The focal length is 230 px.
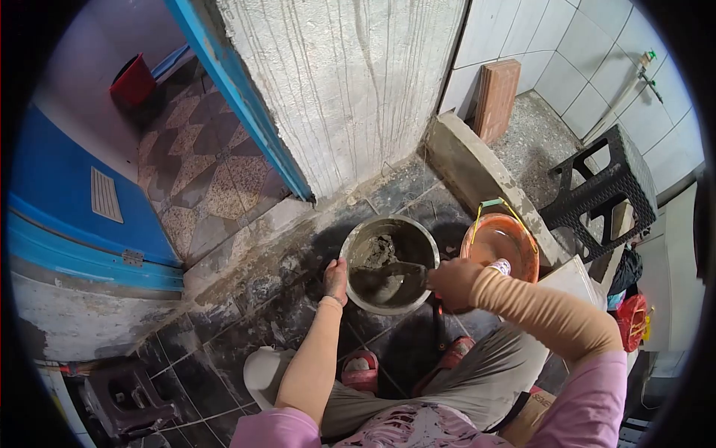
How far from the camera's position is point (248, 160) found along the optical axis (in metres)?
0.88

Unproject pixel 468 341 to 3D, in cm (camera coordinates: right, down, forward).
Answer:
(37.9, 39.9, 66.2)

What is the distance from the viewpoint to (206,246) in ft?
2.54

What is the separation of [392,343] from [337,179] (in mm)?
565

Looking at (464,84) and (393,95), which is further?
(464,84)

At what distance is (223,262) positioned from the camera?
724 mm

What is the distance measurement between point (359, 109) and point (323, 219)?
0.44 meters

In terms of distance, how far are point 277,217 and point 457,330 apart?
74.0 centimetres

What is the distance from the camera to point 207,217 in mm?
814

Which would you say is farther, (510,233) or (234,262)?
(234,262)

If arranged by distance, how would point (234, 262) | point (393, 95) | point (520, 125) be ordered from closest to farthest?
1. point (393, 95)
2. point (234, 262)
3. point (520, 125)

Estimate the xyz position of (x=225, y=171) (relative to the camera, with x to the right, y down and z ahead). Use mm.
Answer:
(-588, -243, 864)

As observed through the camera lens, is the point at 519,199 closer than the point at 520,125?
Yes

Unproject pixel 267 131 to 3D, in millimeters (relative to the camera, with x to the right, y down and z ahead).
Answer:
(-191, -196, 419)

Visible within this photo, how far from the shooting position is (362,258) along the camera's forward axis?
0.70m

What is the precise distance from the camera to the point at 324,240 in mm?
801

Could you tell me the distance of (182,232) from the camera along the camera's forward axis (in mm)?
791

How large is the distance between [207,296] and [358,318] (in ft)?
2.00

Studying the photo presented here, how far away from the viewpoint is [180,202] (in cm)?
84.0

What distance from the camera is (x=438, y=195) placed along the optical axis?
82.9 cm

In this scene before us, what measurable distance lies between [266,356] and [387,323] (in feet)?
1.42

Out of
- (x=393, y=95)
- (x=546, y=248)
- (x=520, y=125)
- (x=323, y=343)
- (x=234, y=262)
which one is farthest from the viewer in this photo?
(x=520, y=125)

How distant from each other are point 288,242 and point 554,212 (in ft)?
3.27
